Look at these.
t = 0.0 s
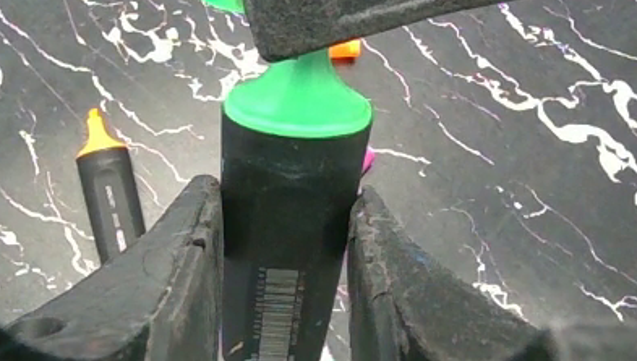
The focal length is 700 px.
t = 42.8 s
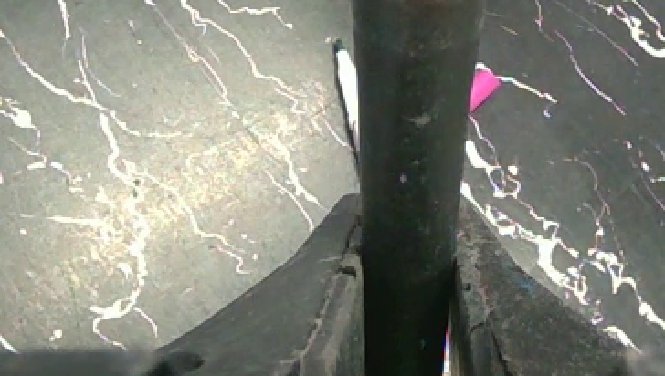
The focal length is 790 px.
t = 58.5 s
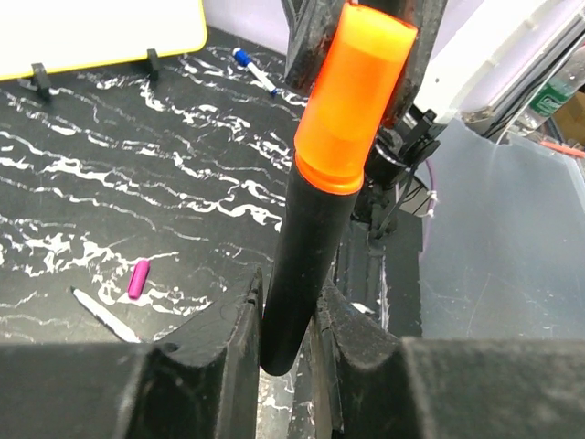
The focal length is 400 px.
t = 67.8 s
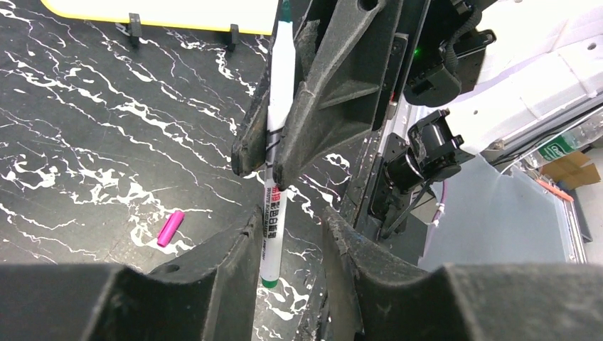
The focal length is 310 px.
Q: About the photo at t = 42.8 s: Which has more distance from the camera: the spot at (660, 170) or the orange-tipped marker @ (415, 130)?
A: The spot at (660, 170).
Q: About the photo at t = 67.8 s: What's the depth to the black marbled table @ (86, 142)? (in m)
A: 0.349 m.
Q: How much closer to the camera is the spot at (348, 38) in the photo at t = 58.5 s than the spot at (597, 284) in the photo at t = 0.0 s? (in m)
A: 0.328 m.
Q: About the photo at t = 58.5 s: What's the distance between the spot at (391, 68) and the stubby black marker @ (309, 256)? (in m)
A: 0.047 m.
